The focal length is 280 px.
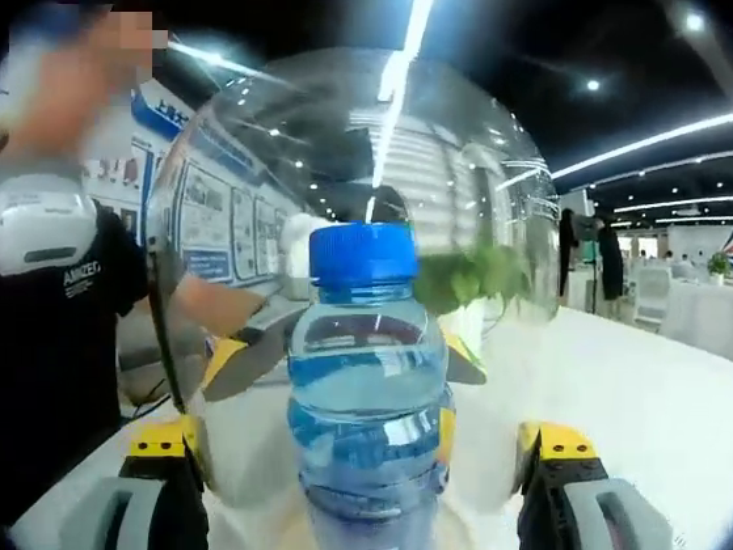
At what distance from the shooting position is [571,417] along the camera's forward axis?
0.26m

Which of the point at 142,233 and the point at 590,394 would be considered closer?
the point at 590,394

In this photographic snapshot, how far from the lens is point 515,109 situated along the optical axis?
8.329 feet

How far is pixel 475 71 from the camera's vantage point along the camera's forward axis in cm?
211.6

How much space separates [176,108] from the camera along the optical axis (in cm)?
171.1

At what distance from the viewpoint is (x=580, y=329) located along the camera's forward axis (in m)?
0.63

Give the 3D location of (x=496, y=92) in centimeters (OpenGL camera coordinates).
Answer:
(145.3, 208.1, -235.8)

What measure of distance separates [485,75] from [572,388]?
304.8cm

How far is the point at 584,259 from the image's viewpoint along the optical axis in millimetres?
2969

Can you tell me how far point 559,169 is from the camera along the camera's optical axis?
137.51 inches

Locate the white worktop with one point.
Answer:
(693, 414)

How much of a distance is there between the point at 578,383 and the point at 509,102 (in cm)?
334.2

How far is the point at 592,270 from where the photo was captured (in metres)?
2.89

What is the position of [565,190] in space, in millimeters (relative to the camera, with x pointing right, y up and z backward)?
(3528, 1559, -3815)

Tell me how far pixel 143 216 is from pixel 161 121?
857mm

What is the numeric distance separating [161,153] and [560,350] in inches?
105.33
